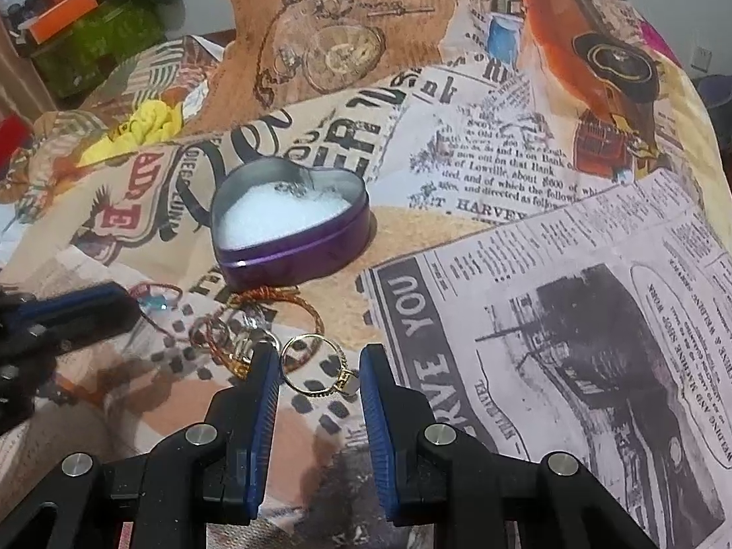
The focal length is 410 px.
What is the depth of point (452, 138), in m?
0.298
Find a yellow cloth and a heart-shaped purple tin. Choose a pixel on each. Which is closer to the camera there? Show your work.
Yellow cloth: at (154, 123), depth ≈ 62.7 cm
Heart-shaped purple tin: at (291, 259), depth ≈ 22.5 cm
Compare the depths: 22.5 < 62.7
Closer to the camera: heart-shaped purple tin
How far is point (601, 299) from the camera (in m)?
0.182
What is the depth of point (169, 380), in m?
0.196
